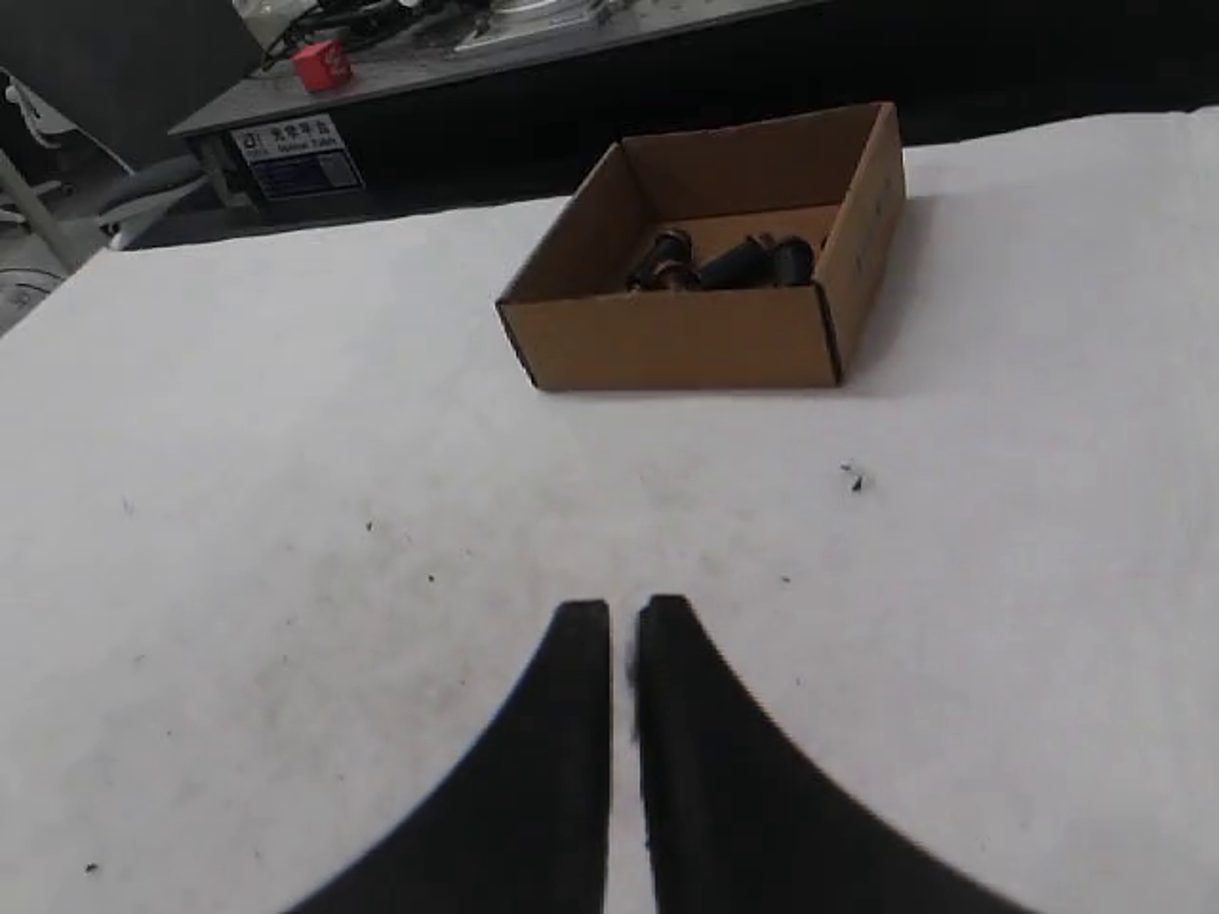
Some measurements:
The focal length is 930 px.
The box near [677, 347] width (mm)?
172mm.
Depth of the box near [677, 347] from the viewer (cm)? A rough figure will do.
40cm.
